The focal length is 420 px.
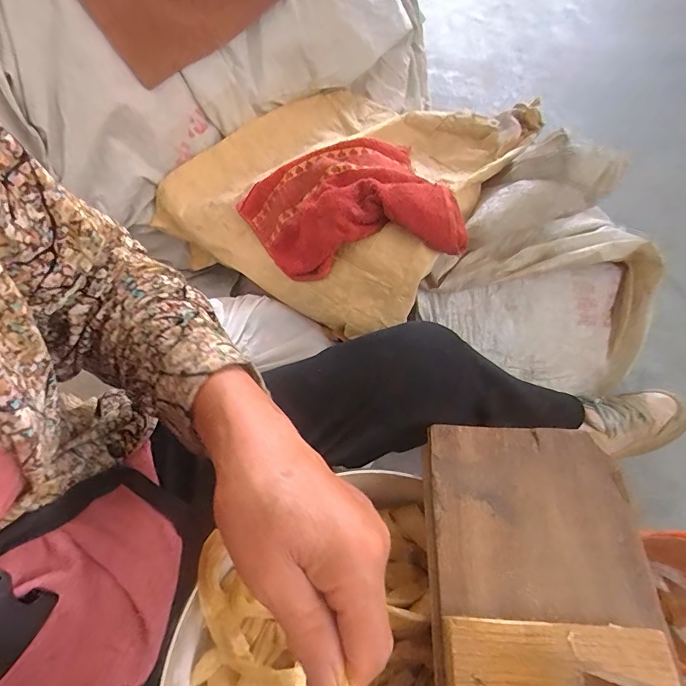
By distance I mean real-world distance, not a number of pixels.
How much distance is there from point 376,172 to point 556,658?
1.663 feet

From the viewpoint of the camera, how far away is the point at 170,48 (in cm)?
68.1

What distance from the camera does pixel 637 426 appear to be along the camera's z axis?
1.896ft

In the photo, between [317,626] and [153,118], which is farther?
[153,118]

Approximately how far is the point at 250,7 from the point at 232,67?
108 mm

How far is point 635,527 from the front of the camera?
0.321 meters

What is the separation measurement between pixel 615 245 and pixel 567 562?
16.84 inches

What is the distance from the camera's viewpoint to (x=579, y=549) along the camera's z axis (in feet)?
1.045

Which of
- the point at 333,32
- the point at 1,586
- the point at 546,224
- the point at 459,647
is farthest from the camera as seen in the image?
the point at 333,32

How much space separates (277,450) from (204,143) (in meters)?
0.736

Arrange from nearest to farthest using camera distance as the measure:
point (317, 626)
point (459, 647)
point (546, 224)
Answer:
point (317, 626)
point (459, 647)
point (546, 224)

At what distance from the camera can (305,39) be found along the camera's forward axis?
742 millimetres

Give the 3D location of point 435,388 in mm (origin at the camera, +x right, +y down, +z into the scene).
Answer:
(82, 40, 368)

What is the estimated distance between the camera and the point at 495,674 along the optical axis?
0.263 metres

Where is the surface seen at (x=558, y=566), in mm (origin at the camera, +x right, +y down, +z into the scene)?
(160, 167, 312)

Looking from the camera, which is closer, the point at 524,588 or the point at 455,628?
the point at 455,628

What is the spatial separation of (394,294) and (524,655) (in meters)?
0.364

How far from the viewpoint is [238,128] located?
0.768 metres

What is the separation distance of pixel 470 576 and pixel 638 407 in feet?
1.446

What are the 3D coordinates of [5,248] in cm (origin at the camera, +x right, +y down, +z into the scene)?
(-17.2, -4.8, 21.3)

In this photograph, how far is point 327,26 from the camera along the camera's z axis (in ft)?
2.425

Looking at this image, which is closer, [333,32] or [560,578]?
[560,578]

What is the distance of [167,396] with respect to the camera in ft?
0.790
